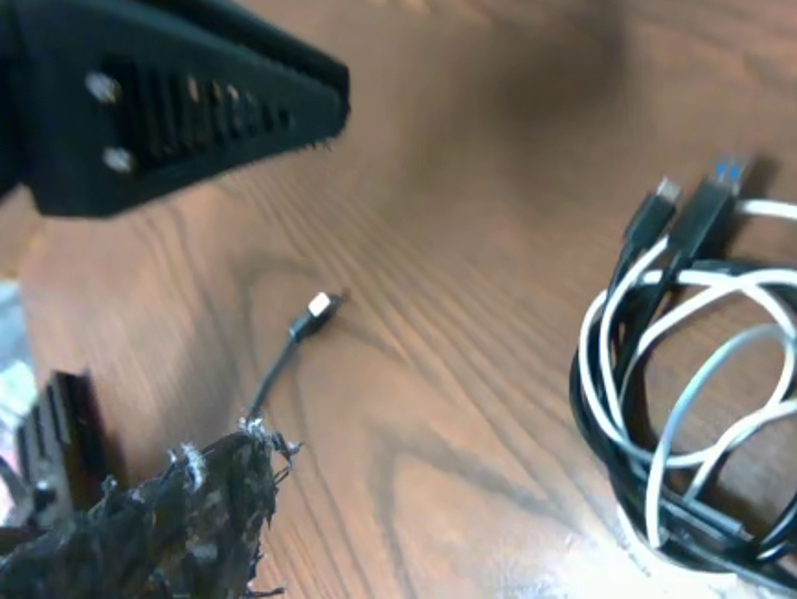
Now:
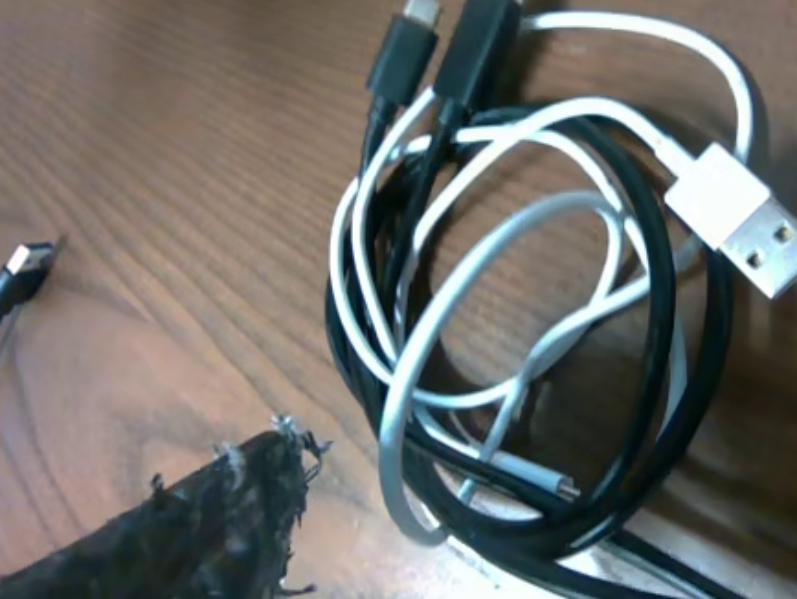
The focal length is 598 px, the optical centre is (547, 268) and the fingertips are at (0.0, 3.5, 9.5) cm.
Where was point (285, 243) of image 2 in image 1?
[530, 328]
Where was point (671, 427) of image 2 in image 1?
out of view
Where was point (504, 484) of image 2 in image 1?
[698, 522]
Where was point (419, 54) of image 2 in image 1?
[663, 218]
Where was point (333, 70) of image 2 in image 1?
[580, 210]
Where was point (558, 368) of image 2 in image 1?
[737, 448]
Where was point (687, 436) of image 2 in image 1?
out of view
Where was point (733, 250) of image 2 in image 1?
out of view
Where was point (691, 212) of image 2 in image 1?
out of view
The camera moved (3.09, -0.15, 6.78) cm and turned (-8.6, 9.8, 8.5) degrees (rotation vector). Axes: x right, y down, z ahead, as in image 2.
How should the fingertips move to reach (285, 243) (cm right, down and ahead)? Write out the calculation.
Match in image 1: (530, 328)
Lens distortion: small
With the camera's turn undone = (530, 328) rotated by (8.6, -9.8, -8.5) degrees = (429, 248)
Disparity in x = 429 - 285 = 144 px
Pixels from centre = 429 - 547 = -118 px
Depth = (focal length * move right - pixels from centre * move ahead) / disparity = (598 * 3.09 - (-118) * 6.78) / 144 = (1847.82 - (-800.04)) / 144 = 2647.86 / 144 = 18.4 cm
Right of the camera = (x - centre x) * depth / focal length = (285 - 547) * 18.4 / 598 = -8.1 cm
Down from the camera = (y - centre y) * depth / focal length = (243 - 268) * 18.4 / 598 = -0.8 cm
Offset = (right, down, depth) - fingertips = (-8.1, -0.8, 18.4) - (0.0, 3.5, 9.5) = (-8.1, -4.3, 8.9) cm
Between the fingers? no
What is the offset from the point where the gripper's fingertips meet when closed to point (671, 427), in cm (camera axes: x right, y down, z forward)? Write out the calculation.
Match in image 1: out of view, so can't triangulate
Estimated depth ~ 10.7 cm
Right of the camera = (x - centre x) * depth / focal length = (671 - 547) * 10.7 / 598 = 2.2 cm
Down from the camera = (y - centre y) * depth / focal length = (427 - 268) * 10.7 / 598 = 2.8 cm
Offset = (right, down, depth) - fingertips = (2.2, 2.8, 10.7) - (0.0, 3.5, 9.5) = (2.2, -0.7, 1.2) cm
Between the fingers? maybe
